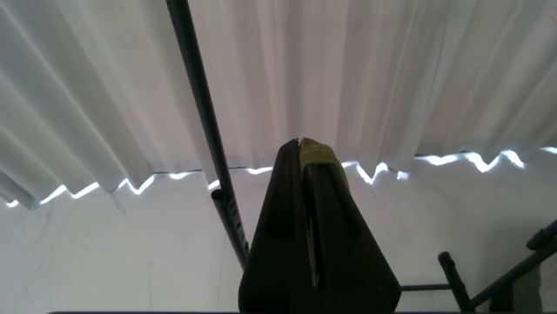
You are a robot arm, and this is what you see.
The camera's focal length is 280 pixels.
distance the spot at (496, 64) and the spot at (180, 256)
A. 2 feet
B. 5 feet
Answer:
B.
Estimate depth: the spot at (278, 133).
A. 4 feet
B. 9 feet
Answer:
A.
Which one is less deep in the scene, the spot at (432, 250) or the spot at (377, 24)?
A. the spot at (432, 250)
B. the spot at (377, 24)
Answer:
B.
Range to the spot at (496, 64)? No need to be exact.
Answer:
3 feet
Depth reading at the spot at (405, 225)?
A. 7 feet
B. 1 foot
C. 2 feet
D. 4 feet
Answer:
D.
